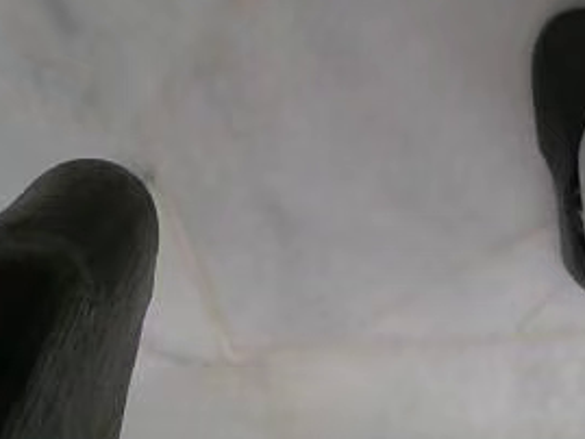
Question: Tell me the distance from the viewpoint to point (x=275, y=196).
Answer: About 61.5 cm.

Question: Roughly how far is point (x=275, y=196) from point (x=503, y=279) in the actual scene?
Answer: About 16.7 cm.

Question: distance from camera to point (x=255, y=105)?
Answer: About 60.1 cm.

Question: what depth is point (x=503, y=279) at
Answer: About 59.7 cm.

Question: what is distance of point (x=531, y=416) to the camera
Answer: About 61.8 cm.

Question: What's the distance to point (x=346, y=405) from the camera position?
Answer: About 64.4 cm.

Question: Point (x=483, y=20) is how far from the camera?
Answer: About 55.7 cm.

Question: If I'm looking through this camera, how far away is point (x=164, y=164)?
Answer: About 62.5 cm.

